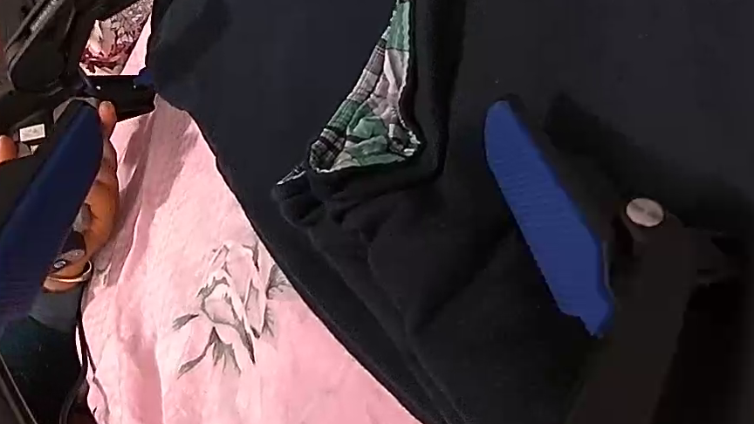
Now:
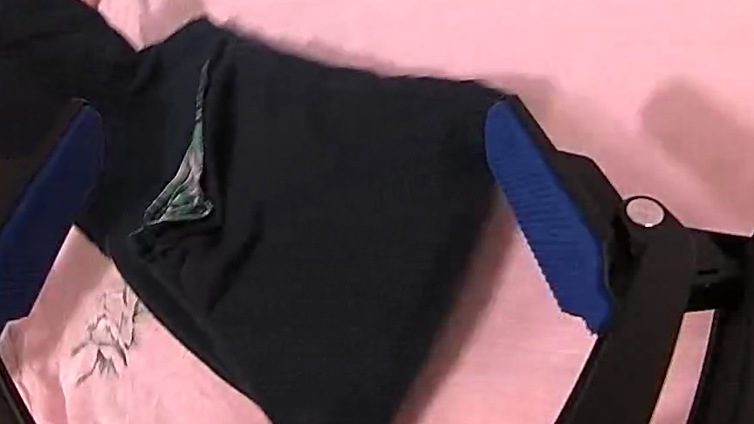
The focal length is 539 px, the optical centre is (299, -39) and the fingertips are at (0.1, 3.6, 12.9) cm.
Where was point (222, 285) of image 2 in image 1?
[451, 282]
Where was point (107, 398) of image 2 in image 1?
[222, 401]
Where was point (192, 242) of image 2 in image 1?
[390, 201]
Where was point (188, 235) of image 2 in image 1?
[383, 189]
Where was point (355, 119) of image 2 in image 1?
out of view
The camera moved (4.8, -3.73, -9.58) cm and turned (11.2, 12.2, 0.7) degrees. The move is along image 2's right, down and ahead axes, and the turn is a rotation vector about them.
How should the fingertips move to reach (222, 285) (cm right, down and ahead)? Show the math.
Same point in image 1: (451, 282)
Lens distortion: too large to triangulate
Estimated depth ≈ 19.9 cm
Right of the camera ≈ -3.3 cm
Down from the camera ≈ 13.9 cm
From the fingertips = (right, down, depth) − fingertips = (-3.3, 13.9, 19.9) − (0.1, 3.6, 12.9) = (-3.4, 10.3, 7.0) cm
Would closing now pinch that exact spot? no
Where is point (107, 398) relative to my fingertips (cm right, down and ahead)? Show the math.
Same point in image 1: (222, 401)
Lens distortion: too large to triangulate
Estimated depth ≈ 20.9 cm
Right of the camera ≈ -10.6 cm
Down from the camera ≈ 24.1 cm
From the fingertips = (right, down, depth) − fingertips = (-10.6, 24.1, 20.9) − (0.1, 3.6, 12.9) = (-10.7, 20.5, 8.0) cm
Would closing now pinch that exact spot? no
